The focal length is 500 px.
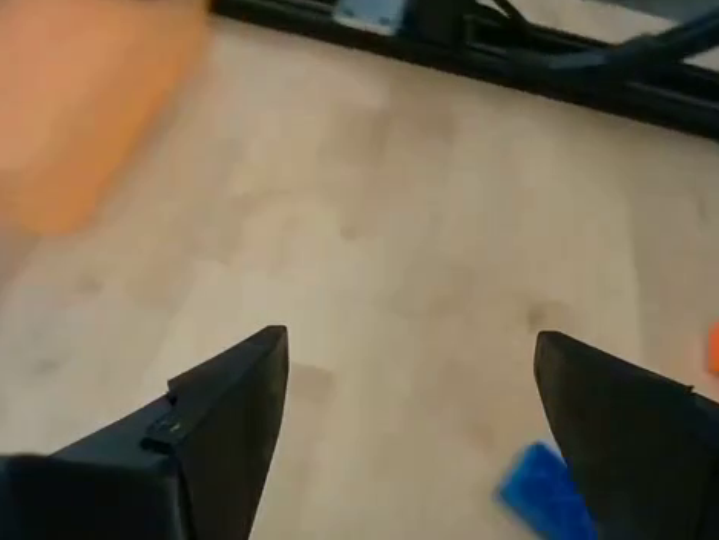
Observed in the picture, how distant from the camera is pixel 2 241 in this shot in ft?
0.944

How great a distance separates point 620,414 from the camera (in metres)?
0.076

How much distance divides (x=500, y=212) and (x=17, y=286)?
0.301 metres

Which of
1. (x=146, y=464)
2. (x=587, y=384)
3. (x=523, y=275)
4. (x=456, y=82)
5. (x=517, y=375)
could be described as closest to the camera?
(x=146, y=464)

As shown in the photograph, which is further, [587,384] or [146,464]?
[587,384]

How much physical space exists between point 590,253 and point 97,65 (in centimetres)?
38.1

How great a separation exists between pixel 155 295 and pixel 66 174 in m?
0.088

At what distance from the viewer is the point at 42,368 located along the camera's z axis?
0.837 feet

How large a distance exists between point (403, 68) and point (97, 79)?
23.5 centimetres

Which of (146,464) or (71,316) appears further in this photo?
(71,316)

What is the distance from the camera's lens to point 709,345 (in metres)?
0.315

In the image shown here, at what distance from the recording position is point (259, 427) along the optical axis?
0.087 meters

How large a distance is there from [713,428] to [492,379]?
0.747 ft

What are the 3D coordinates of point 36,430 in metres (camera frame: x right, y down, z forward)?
(-0.156, 0.077, 0.240)

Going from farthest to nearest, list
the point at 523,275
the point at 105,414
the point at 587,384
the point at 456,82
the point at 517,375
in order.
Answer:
the point at 456,82
the point at 523,275
the point at 517,375
the point at 105,414
the point at 587,384

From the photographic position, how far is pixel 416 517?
0.242 m

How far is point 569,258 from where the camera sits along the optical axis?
1.103 ft

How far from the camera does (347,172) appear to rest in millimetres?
348

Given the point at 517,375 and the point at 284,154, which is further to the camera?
the point at 284,154

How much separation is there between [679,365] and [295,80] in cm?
33.7

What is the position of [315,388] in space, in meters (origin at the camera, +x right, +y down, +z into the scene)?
(-0.024, 0.064, 0.268)

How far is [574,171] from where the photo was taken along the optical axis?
379 mm

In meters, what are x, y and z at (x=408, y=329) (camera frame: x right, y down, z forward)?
(0.029, 0.035, 0.294)
